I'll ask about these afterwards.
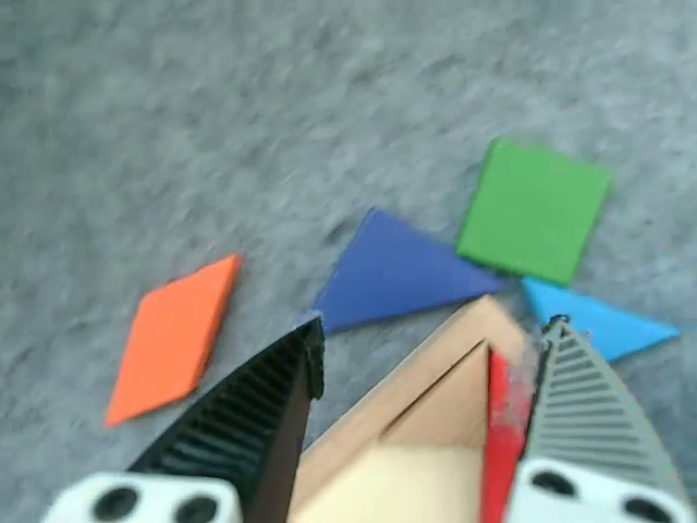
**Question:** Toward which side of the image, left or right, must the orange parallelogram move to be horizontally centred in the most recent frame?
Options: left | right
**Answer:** right

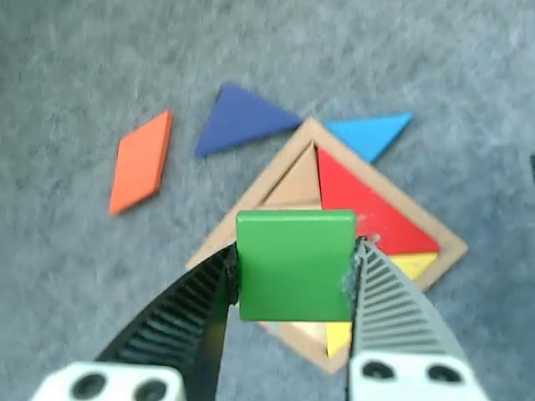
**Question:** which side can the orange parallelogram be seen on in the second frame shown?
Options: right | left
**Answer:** left

